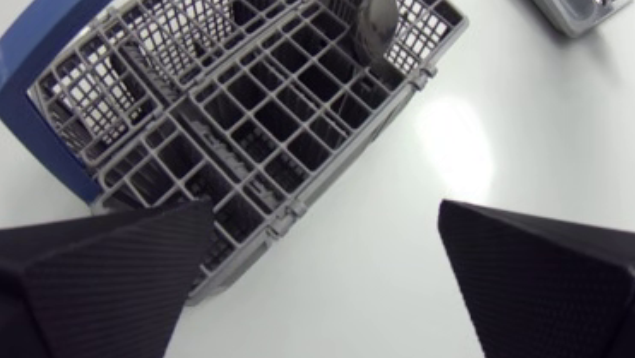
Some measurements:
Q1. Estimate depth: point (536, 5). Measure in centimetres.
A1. about 37.6 cm

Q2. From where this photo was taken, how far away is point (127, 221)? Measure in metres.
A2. about 0.072 m

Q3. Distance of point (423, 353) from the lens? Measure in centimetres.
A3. about 26.8 cm

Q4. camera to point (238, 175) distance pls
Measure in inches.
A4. about 6.7 in

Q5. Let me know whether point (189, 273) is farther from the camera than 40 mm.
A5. yes

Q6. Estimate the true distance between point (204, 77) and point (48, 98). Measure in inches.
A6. about 3.6 in

